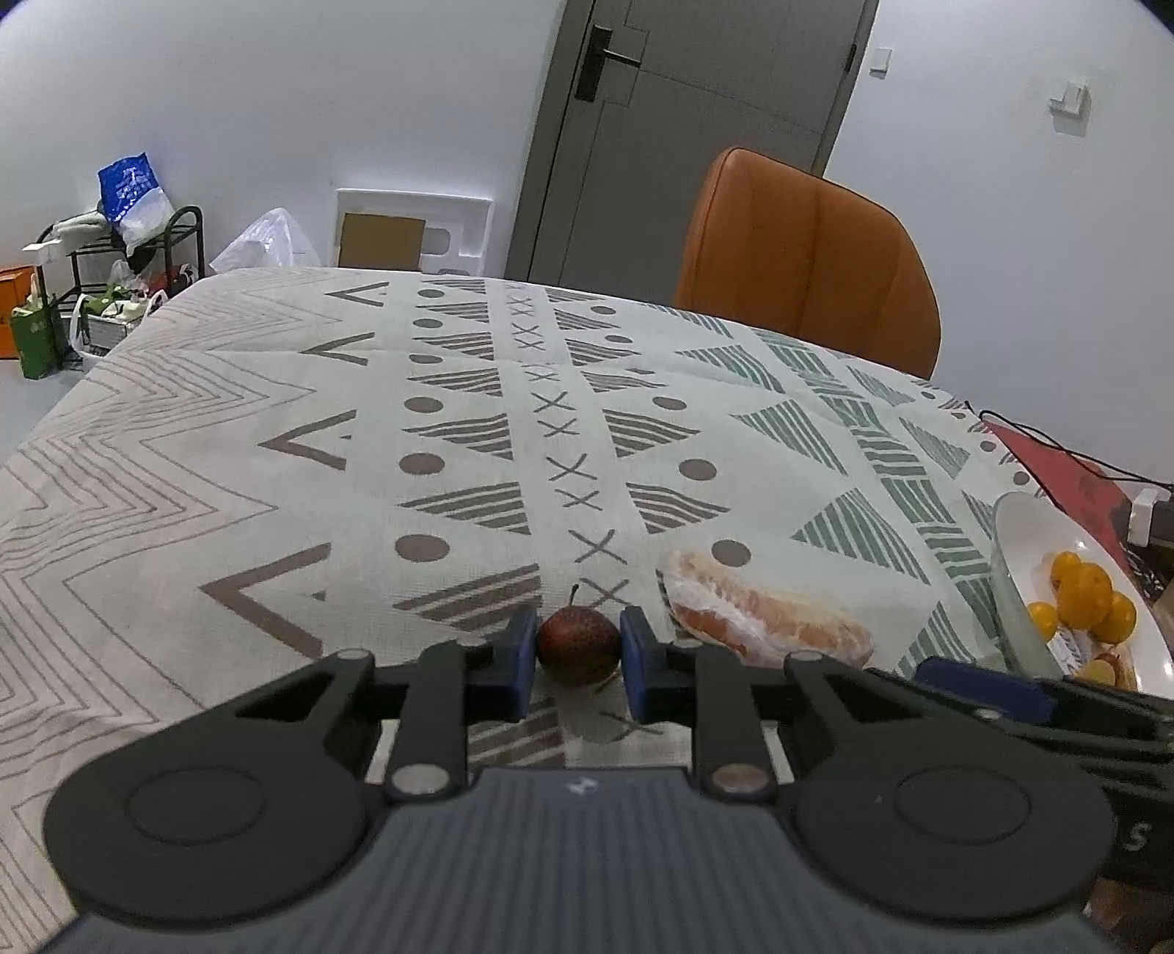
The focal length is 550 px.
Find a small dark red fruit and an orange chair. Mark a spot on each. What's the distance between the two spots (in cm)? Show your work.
Small dark red fruit: at (578, 644), depth ~ 12.7 cm
Orange chair: at (800, 257), depth ~ 63.4 cm
Offset in the image plane ~ 44.9 cm
Depth offset = 63.4 - 12.7 = 50.7 cm
Distance = sqrt(offset in the image plane**2 + depth offset**2) = sqrt(44.9**2 + 50.7**2) = 67.7 cm
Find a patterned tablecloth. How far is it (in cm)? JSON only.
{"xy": [441, 456], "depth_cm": 21.3}
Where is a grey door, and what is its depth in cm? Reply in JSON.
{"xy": [698, 125], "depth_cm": 123.6}
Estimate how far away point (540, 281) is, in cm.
150.2
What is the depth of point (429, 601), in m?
0.159
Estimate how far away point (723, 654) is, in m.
0.099
